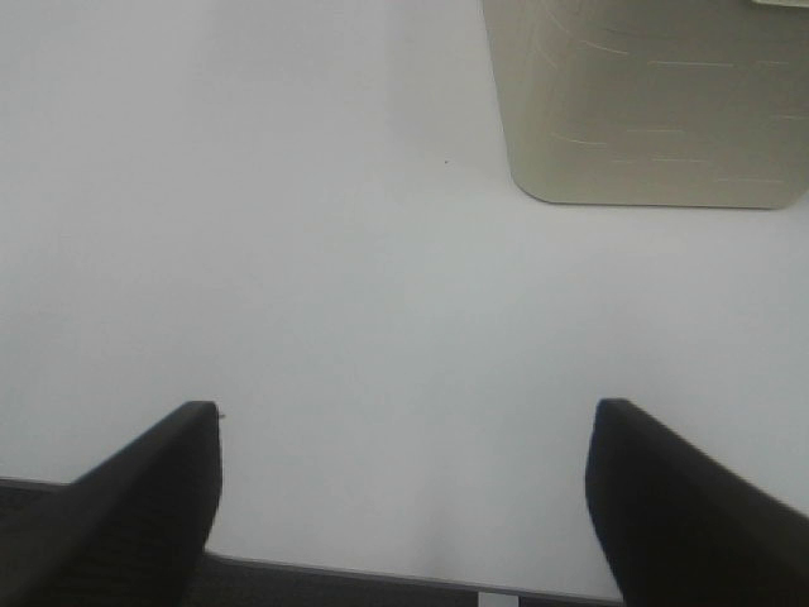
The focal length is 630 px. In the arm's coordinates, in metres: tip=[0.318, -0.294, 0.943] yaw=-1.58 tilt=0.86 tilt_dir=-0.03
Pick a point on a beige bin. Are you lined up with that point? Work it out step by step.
Beige bin: at (646, 103)
Going straight down, the gripper lands at: (381, 558)
Offset right in the image ≈ 0.146 m
Offset up in the image ≈ 0.230 m
Image right, in the arm's axes = (cos(yaw), sin(yaw)) = (cos(-1.58), sin(-1.58)) = (-0.009, -1.000)
Image up, in the arm's axes = (-sin(yaw), cos(yaw)) = (1.000, -0.009)
Move = offset right * image right + offset up * image up = 0.146 * (-0.009, -1.000) + 0.230 * (1.000, -0.009) = (0.229, -0.148) m
New position = tip + move = (0.318, -0.294) + (0.229, -0.148) = (0.547, -0.442) m
Distance to move = sqrt(0.229^2 + (-0.148)^2) = 0.273 m
Lined up (within 0.02 m)? 0.273 >= 0.02, so no
